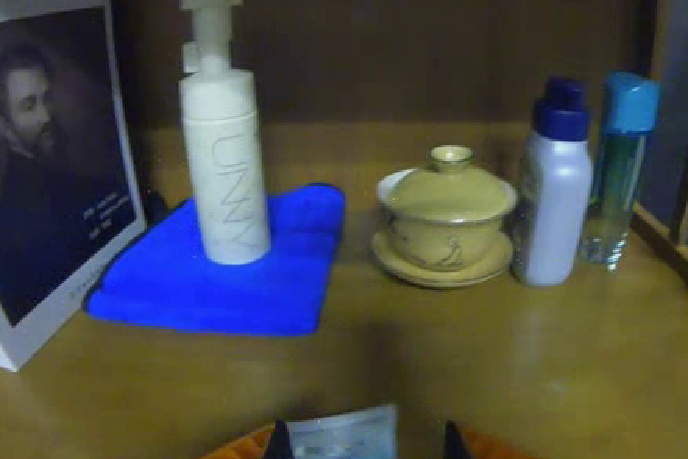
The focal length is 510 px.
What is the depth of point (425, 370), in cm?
23.5
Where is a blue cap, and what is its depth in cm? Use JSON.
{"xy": [562, 117], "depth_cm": 25.5}
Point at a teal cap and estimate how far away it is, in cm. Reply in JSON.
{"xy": [631, 105], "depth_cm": 26.9}
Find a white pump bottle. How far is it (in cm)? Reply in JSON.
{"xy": [223, 141], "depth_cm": 27.1}
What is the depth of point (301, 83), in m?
0.361
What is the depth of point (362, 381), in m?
0.229
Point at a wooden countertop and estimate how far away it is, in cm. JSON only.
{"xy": [601, 383], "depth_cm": 21.8}
